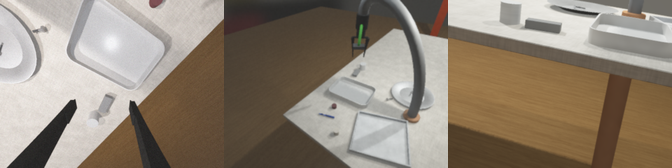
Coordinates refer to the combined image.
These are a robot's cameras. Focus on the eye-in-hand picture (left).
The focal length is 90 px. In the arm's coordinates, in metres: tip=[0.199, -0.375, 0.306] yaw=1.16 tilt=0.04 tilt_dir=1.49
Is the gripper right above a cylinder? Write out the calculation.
Cylinder: at (155, 3)
Where the gripper would land: (107, 59)
Gap right in the image ~ 0.135 m
Gap up in the image ~ 0.165 m
Image right, in the arm's axes = (cos(yaw), sin(yaw)) = (cos(1.16), sin(1.16)) = (0.399, 0.917)
Image up, in the arm's axes = (-sin(yaw), cos(yaw)) = (-0.917, 0.399)
Move = gap right * image right + gap up * image up = 0.135 * (0.399, 0.917) + 0.165 * (-0.917, 0.399) = (-0.097, 0.190) m
Target = tip + move = (0.199, -0.375) + (-0.097, 0.190) = (0.102, -0.185) m
Distance to move = sqrt((-0.097)**2 + 0.190**2) = 0.213 m
Lined up (within 0.02 m)? 0.213 >= 0.02, so no
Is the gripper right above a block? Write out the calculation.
Block: at (105, 103)
Where the gripper would land: (107, 59)
Gap right in the image ~ -0.010 m
Gap up in the image ~ -0.188 m
Image right, in the arm's axes = (cos(yaw), sin(yaw)) = (cos(1.16), sin(1.16)) = (0.399, 0.917)
Image up, in the arm's axes = (-sin(yaw), cos(yaw)) = (-0.917, 0.399)
Move = gap right * image right + gap up * image up = -0.010 * (0.399, 0.917) + (-0.188) * (-0.917, 0.399) = (0.168, -0.084) m
Target = tip + move = (0.199, -0.375) + (0.168, -0.084) = (0.367, -0.459) m
Distance to move = sqrt(0.168**2 + (-0.084)**2) = 0.188 m
Lined up (within 0.02 m)? 0.188 >= 0.02, so no
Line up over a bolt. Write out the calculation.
Bolt: at (40, 29)
Where the gripper would land: (107, 59)
Gap right in the image ~ -0.214 m
Gap up in the image ~ 0.094 m
Image right, in the arm's axes = (cos(yaw), sin(yaw)) = (cos(1.16), sin(1.16)) = (0.399, 0.917)
Image up, in the arm's axes = (-sin(yaw), cos(yaw)) = (-0.917, 0.399)
Move = gap right * image right + gap up * image up = -0.214 * (0.399, 0.917) + 0.094 * (-0.917, 0.399) = (-0.172, -0.159) m
Target = tip + move = (0.199, -0.375) + (-0.172, -0.159) = (0.027, -0.534) m
Distance to move = sqrt((-0.172)**2 + (-0.159)**2) = 0.234 m
Lined up before moving (within 0.02 m)? 0.234 >= 0.02, so no
